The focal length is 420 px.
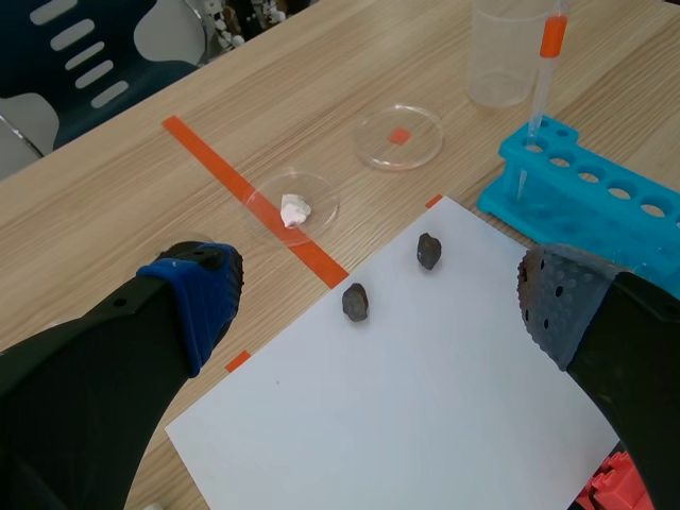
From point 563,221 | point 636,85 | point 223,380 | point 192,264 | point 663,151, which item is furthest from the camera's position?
point 636,85

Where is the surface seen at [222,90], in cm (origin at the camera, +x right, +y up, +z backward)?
(-15.0, 21.3, -51.6)

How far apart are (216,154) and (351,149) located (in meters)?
0.147

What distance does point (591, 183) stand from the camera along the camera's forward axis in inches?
10.80

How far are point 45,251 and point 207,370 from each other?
9.02 inches

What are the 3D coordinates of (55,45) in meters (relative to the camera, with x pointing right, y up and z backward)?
(-0.647, 0.490, -0.930)

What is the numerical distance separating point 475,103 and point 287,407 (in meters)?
0.361

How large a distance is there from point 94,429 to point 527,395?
0.270 metres

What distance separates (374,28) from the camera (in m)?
0.551

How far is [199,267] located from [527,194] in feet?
1.052

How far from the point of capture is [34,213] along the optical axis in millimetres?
436

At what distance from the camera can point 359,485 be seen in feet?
0.849

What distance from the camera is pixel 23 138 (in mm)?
841

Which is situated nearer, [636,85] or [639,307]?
[639,307]

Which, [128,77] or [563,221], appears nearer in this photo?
[563,221]

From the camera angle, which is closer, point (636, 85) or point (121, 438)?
point (121, 438)

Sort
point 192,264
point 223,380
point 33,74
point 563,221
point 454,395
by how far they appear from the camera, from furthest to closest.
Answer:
point 33,74 > point 563,221 > point 223,380 > point 454,395 > point 192,264

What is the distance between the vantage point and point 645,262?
0.885 ft

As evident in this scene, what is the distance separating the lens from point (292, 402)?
292 mm

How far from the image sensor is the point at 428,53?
1.656ft

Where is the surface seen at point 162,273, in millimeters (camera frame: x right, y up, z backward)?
(-39, -2, -89)

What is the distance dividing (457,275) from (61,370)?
0.301 metres

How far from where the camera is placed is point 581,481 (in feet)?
0.805
